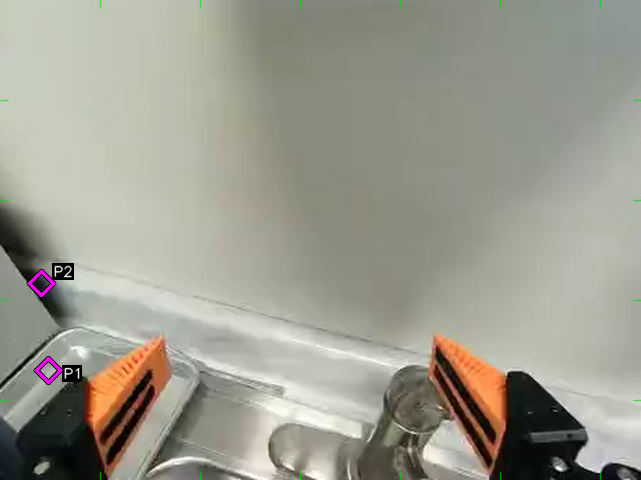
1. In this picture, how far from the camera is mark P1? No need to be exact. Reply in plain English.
From the viewpoint of this photo, mark P1 is 17 in away.
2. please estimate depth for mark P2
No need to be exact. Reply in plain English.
The camera is separated from mark P2 by 18 in.
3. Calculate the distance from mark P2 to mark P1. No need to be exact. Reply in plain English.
The segment joining mark P2 and mark P1 has a length of 5 in.
